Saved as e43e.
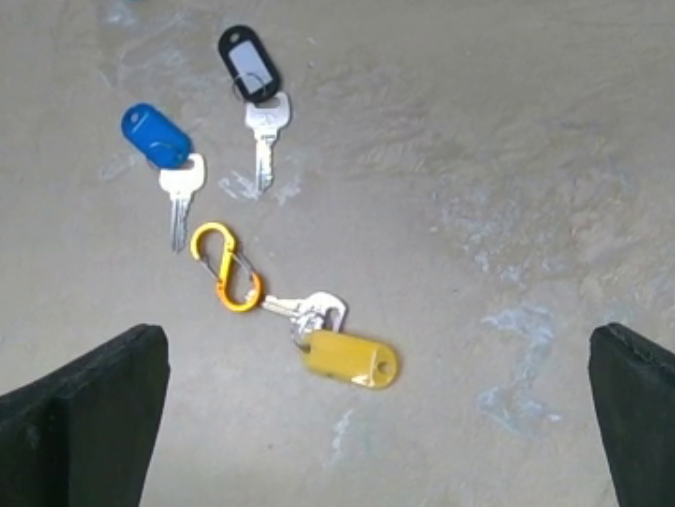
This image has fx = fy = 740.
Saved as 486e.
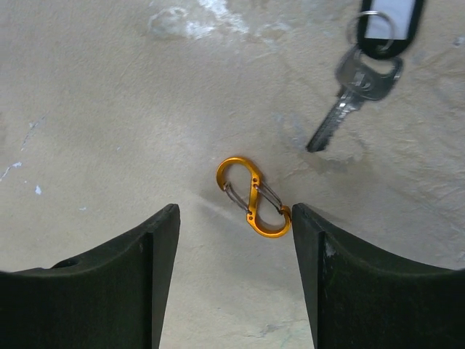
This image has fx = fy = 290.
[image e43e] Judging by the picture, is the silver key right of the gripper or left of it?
left

